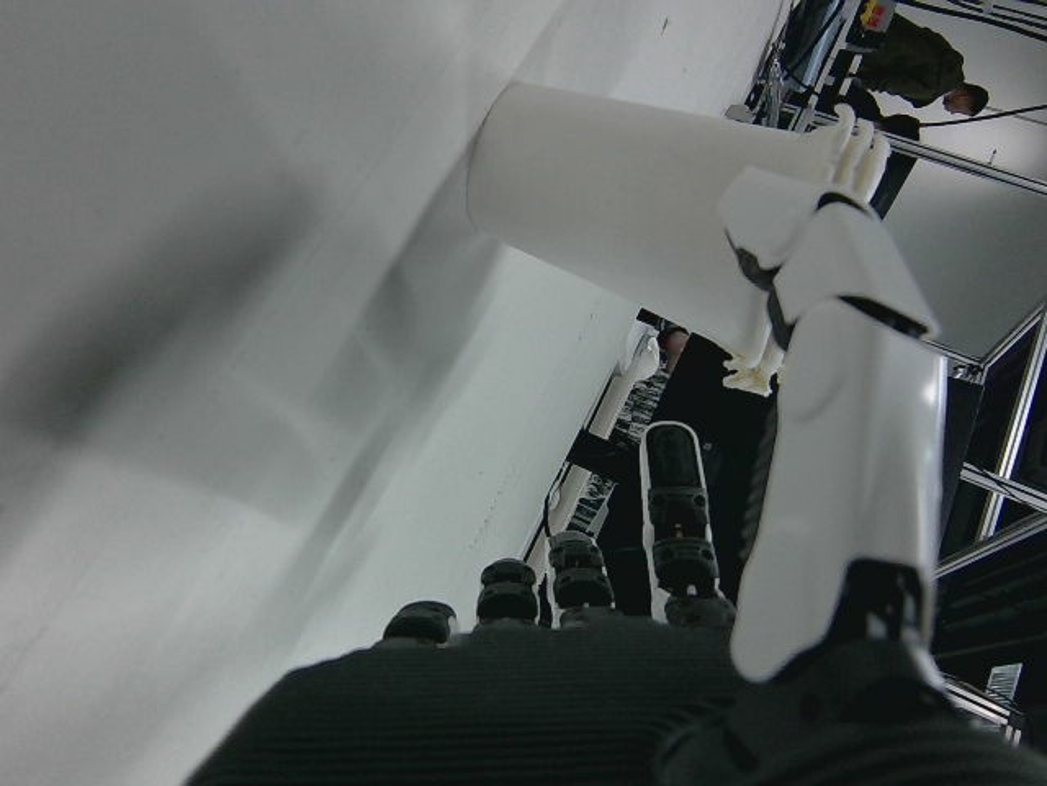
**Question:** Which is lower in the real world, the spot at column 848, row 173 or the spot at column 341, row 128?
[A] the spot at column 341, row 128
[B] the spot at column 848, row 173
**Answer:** A

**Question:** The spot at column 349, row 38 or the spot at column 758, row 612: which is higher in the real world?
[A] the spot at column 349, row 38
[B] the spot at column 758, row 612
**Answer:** B

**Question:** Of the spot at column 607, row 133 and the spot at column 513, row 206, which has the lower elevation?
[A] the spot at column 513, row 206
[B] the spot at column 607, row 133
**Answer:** A

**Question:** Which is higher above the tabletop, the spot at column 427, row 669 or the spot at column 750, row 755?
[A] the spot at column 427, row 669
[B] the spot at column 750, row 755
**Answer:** B

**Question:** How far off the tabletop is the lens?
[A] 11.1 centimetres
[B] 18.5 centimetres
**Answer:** A

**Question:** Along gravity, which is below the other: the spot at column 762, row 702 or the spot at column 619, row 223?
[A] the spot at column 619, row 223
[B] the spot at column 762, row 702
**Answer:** A

